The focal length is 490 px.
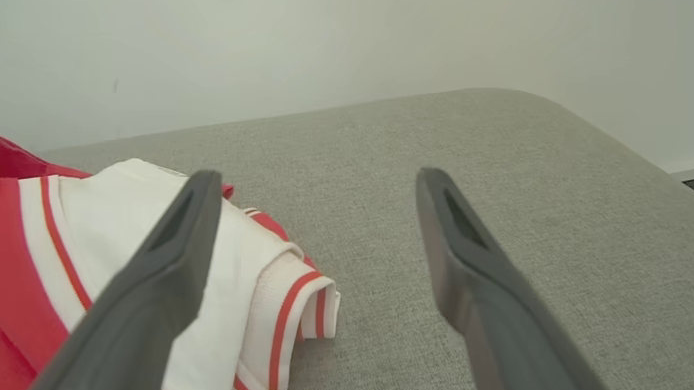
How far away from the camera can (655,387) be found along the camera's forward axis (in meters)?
0.217

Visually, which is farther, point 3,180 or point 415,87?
point 415,87

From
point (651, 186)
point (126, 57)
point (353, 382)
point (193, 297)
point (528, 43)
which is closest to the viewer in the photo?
point (193, 297)

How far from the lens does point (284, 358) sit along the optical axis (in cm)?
19.6

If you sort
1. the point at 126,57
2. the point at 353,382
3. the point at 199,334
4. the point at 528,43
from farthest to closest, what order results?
1. the point at 528,43
2. the point at 126,57
3. the point at 353,382
4. the point at 199,334

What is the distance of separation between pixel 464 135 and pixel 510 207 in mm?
106

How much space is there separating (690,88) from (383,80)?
488 millimetres

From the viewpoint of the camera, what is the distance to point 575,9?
61.8 centimetres

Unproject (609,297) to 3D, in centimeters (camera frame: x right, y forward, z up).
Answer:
(13.3, 25.7, -5.1)

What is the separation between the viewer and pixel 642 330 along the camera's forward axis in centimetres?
24.1

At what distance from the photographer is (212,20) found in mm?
538

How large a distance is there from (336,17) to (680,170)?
0.647 metres

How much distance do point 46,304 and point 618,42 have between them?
723mm

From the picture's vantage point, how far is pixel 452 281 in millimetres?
88

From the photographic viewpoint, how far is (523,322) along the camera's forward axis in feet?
0.245

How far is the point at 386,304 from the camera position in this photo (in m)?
0.256

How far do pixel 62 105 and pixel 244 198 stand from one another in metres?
0.362

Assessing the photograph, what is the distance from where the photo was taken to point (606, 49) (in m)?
0.662

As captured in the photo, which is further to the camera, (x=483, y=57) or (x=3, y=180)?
(x=483, y=57)

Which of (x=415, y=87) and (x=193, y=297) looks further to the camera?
(x=415, y=87)

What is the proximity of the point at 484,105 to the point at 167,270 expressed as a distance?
1.392 ft

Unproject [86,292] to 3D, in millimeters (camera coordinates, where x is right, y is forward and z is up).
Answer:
(-105, 201, -39)

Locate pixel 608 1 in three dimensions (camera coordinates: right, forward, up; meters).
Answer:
(0.345, 0.620, 0.254)
